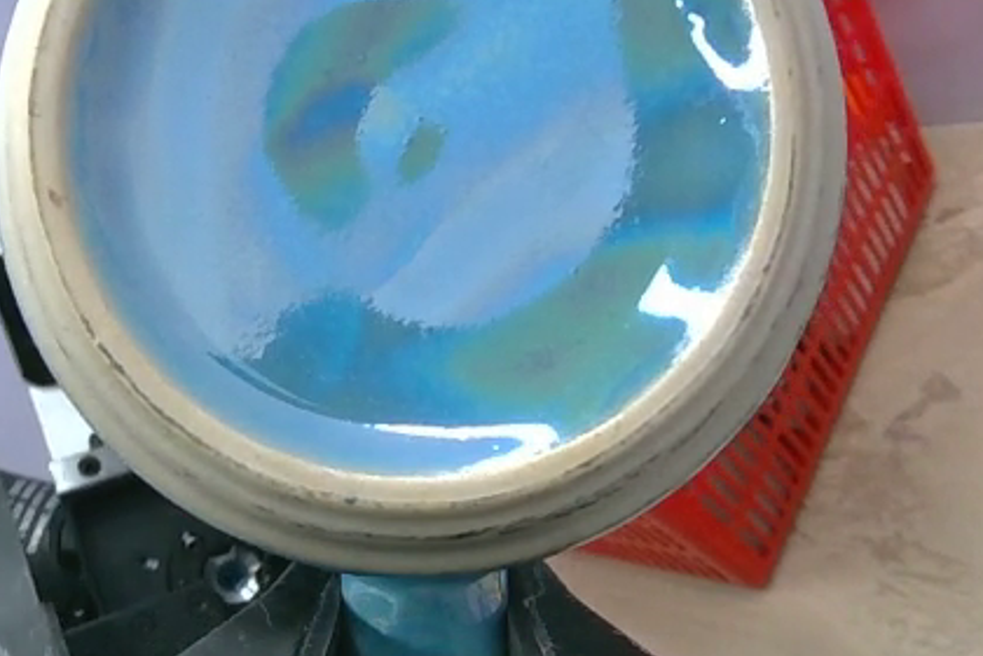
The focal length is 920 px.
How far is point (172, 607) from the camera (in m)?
0.235
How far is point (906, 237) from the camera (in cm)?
69.6
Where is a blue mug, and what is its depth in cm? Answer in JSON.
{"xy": [420, 169], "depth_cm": 8.5}
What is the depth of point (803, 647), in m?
0.579
